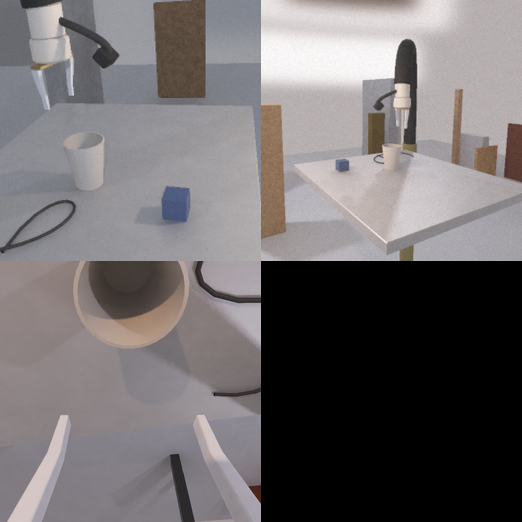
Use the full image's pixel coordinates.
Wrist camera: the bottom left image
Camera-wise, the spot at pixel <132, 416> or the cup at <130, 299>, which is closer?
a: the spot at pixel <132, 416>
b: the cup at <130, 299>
b
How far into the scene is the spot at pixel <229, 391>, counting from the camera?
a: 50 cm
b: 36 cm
b
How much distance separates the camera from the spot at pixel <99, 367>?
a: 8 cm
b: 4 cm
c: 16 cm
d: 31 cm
d
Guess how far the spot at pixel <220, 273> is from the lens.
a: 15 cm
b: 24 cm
b
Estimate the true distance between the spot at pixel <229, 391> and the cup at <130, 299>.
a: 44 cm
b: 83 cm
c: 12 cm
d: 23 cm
d
